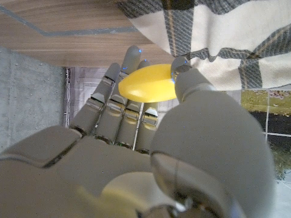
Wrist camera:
Q: how much deeper in the frame is the spot at pixel <278, 148> than the spot at pixel <198, 14>
Give it in cm.
A: About 25.4 centimeters
Q: Find the real distance, not the image one, between the spot at pixel <278, 148> and the spot at pixel <198, 14>. Give it in cm.
A: About 47.6 centimeters
Q: For this image, determine the depth of the spot at pixel <18, 88>. Give it in cm.
A: About 43.4 centimeters
Q: Please tell me the depth of the spot at pixel <166, 35> as seen from the camera. Give it in cm.
A: About 23.5 centimeters
Q: For this image, determine the depth of the spot at pixel <47, 105>. Give it in cm.
A: About 55.0 centimeters
